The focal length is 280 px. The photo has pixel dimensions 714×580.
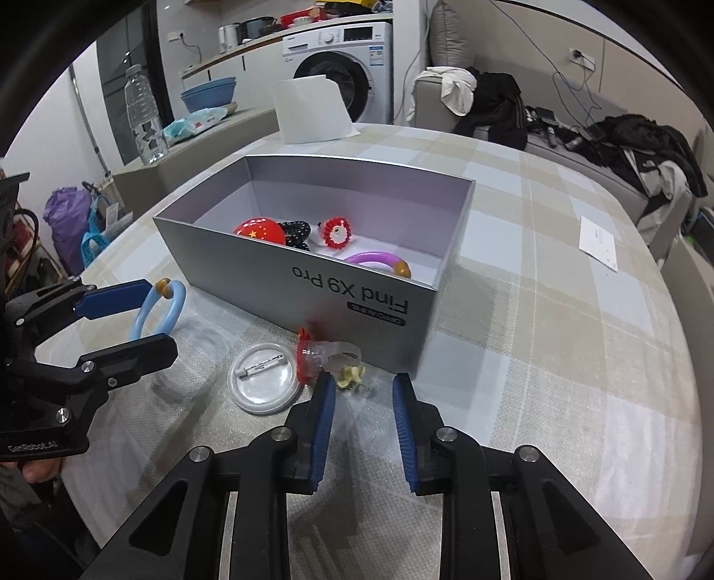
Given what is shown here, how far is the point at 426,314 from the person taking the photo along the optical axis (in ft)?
0.301

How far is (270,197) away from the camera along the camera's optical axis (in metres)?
0.211

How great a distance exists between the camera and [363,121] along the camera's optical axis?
1.146 metres

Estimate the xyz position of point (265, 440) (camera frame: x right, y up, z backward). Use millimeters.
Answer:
(-30, -39, -73)

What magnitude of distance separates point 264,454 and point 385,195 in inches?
6.29

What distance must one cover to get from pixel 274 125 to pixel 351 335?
61.5 centimetres

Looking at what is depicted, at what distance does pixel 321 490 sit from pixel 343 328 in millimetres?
73

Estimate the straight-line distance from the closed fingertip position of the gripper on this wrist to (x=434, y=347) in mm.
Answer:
42

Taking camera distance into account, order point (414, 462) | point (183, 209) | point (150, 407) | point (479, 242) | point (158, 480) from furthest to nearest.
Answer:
point (479, 242)
point (183, 209)
point (150, 407)
point (158, 480)
point (414, 462)

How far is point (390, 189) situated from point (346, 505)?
0.574ft

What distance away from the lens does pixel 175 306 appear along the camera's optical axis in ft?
0.373

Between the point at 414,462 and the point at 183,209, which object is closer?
the point at 414,462

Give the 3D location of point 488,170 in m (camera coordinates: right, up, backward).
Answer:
(0.162, 0.184, -0.303)

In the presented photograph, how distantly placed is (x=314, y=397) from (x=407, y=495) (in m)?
0.058

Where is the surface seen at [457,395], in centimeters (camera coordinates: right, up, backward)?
(4.5, -4.2, -12.5)

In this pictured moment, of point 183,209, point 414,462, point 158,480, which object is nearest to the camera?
point 414,462

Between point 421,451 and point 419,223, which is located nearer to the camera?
point 421,451

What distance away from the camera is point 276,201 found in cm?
21.1

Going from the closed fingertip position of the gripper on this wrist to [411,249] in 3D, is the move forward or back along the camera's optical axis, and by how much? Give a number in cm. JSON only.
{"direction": "forward", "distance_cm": 6.1}

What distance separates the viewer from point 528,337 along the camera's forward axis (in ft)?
0.472

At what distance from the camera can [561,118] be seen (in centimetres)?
84.0

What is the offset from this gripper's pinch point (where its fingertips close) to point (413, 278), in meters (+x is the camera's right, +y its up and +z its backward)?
(0.030, 0.057, -0.045)

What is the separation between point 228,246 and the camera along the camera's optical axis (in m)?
0.114

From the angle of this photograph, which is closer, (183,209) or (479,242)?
(183,209)

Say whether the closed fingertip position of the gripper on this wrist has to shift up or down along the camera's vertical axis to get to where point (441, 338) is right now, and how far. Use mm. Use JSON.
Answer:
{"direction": "up", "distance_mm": 21}

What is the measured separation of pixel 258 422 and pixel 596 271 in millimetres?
281

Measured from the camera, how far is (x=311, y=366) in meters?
0.125
